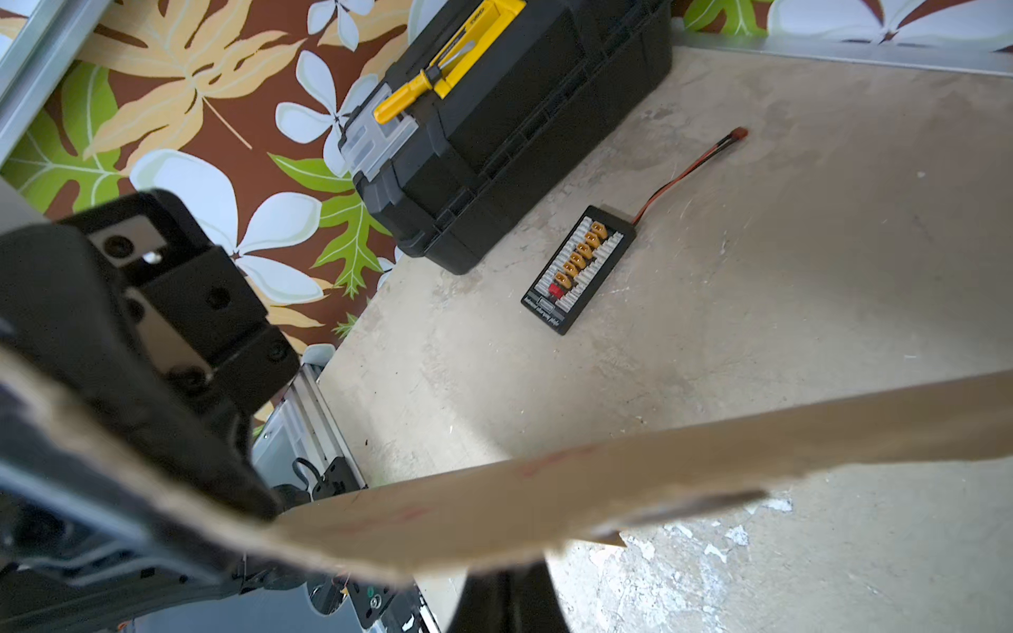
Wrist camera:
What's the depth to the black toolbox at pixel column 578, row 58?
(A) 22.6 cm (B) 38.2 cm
(B)
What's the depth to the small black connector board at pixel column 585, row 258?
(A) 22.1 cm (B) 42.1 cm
(B)
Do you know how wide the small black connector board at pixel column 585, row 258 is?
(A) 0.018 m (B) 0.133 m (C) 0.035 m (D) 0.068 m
(D)
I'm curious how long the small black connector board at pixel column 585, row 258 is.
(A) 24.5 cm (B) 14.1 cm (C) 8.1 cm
(B)
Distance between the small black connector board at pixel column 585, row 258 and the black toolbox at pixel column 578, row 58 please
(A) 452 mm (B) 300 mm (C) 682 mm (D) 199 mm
(D)
